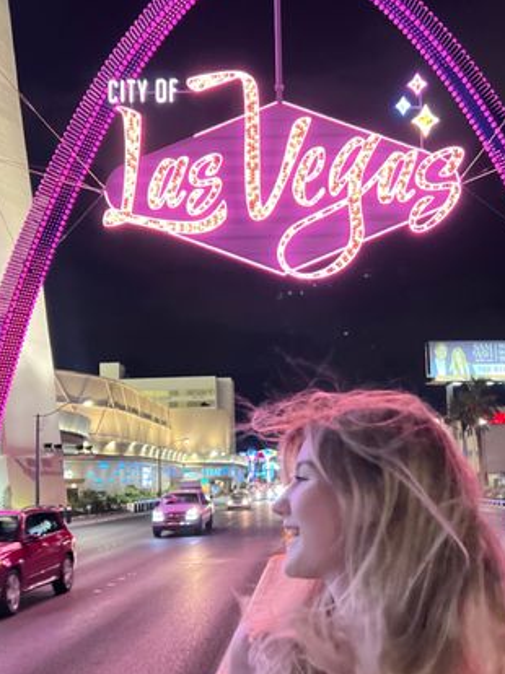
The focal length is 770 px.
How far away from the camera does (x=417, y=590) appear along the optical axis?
4.98 ft

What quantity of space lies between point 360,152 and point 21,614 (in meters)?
15.5

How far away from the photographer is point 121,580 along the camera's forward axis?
16.4m

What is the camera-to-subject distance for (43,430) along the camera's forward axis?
4597 cm

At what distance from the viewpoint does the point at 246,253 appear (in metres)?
22.3

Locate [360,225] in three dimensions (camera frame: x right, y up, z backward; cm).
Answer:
(313, 319, -2232)

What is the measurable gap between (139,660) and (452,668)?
8136mm

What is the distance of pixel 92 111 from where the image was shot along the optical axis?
97.5ft

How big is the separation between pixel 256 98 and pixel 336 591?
22568 mm

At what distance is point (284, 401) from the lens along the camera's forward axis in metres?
2.07

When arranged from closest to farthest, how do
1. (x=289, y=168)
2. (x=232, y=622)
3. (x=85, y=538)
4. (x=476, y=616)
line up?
(x=476, y=616), (x=232, y=622), (x=289, y=168), (x=85, y=538)

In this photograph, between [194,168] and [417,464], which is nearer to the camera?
[417,464]

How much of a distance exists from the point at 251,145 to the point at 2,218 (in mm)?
29567

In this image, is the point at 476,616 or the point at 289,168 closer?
the point at 476,616

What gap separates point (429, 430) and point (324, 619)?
1.54 feet

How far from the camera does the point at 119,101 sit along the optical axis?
2829cm

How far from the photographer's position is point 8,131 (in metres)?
49.9

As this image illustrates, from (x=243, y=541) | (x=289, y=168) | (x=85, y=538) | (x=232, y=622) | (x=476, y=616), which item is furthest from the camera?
(x=85, y=538)

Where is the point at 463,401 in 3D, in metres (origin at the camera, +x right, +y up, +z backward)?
(18.97, -5.78, -68.16)

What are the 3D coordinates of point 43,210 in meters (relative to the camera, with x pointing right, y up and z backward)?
(-8.12, 4.87, -30.56)

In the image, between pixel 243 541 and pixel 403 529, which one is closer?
pixel 403 529

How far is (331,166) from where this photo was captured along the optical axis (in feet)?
72.9

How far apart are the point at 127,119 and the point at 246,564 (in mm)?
13260
